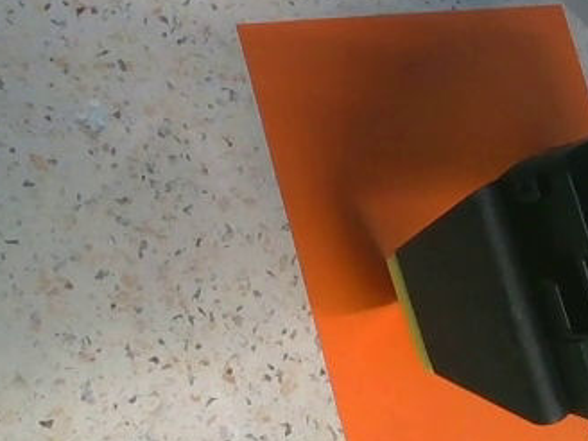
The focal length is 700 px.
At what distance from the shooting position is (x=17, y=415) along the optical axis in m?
0.165

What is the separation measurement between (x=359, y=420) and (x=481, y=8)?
177mm

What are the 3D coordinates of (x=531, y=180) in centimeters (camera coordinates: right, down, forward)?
(5.7, -1.0, 17.2)

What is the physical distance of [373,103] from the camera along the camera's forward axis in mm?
248

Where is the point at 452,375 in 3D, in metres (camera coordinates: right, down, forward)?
(0.044, 0.043, 0.204)

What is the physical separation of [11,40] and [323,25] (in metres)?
0.109

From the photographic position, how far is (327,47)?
23.9cm

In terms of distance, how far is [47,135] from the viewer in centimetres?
17.7

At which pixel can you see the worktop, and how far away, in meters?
(0, 40), 0.173 meters

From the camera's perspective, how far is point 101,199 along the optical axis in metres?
0.184

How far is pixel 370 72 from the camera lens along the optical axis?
0.249 meters

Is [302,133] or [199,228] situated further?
[302,133]

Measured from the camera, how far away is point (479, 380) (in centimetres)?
19.6

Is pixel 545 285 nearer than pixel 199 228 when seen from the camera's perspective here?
Yes

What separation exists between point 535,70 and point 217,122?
168 millimetres

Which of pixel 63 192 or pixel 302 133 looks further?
pixel 302 133

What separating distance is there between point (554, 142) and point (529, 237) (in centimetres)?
14.7

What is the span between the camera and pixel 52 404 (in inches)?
6.69
